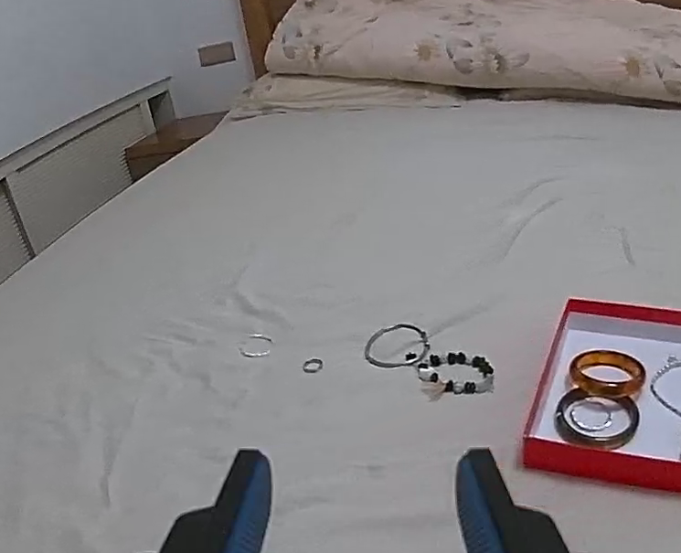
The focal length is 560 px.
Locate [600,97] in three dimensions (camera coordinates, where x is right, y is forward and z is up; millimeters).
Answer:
(683, 1334, 489)

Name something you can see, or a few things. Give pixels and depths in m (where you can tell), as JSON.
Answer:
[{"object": "silver hoop", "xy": [256, 346]}, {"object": "amber bangle", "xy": [608, 374]}, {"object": "thin silver bangle", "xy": [396, 346]}, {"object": "dark bangle", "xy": [597, 421]}, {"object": "red box", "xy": [638, 474], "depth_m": 0.365}, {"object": "beaded bracelet", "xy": [460, 374]}]

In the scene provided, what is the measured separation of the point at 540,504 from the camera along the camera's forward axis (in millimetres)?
384

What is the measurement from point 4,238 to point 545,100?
5.505 feet

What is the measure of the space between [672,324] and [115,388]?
61.6 centimetres

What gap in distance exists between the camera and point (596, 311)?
536 millimetres

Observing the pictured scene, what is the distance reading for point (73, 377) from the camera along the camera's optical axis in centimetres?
64.7

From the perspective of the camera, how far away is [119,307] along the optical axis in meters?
0.784

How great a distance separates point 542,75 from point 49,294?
1.243 m

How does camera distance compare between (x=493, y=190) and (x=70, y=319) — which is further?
(x=493, y=190)

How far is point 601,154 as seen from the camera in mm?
1006

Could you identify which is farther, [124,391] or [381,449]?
[124,391]

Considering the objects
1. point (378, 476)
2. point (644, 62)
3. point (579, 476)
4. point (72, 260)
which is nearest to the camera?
point (579, 476)

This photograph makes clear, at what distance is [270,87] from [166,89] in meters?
0.812

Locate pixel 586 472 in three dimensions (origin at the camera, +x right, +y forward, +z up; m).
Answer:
(0.191, 0.389, -0.151)

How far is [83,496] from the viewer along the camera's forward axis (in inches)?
18.38

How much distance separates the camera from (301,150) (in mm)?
1304

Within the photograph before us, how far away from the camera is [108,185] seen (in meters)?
2.012
